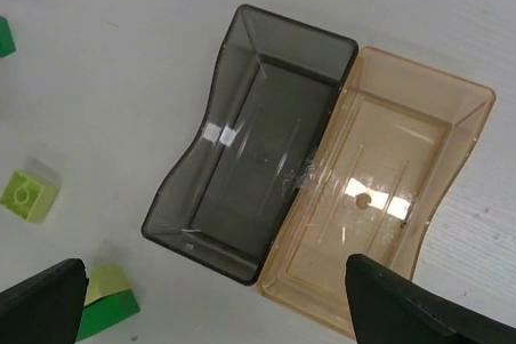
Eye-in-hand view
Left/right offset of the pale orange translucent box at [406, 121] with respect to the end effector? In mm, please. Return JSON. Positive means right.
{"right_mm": 131}
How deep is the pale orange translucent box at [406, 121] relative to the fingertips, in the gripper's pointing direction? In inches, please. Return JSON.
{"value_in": 6.7}
